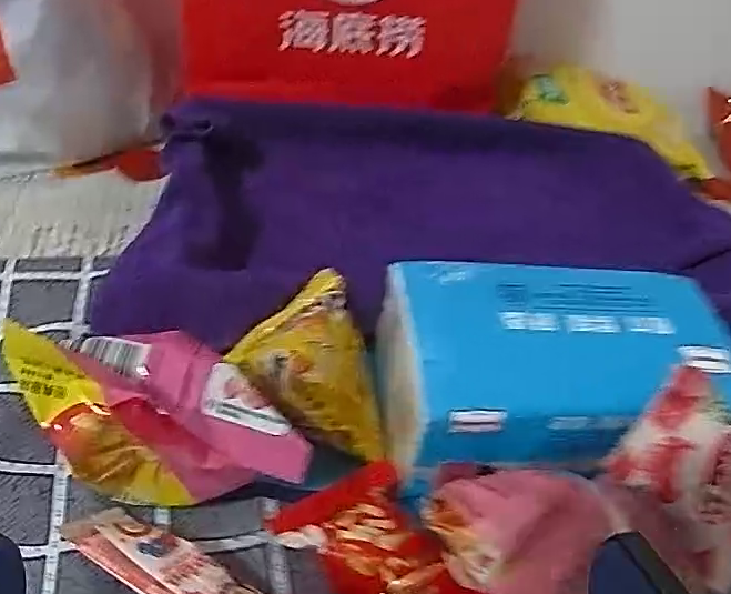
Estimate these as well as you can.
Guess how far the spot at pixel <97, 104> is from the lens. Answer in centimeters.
roughly 42.0 cm

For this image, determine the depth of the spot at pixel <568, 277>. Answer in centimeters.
roughly 29.3 cm

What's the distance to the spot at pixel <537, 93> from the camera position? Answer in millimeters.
roughly 512 mm

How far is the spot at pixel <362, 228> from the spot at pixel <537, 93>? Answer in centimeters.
roughly 21.0 cm

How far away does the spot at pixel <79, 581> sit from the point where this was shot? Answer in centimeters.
roughly 21.2 cm

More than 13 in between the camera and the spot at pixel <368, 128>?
yes

